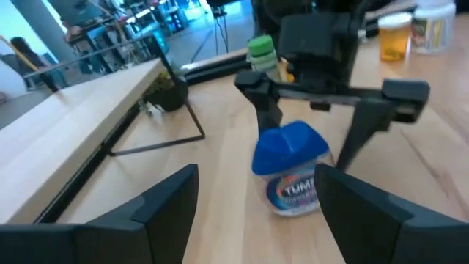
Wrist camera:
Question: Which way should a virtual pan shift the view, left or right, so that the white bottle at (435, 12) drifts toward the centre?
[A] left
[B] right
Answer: B

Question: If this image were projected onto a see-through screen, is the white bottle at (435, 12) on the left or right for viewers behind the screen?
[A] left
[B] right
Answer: A

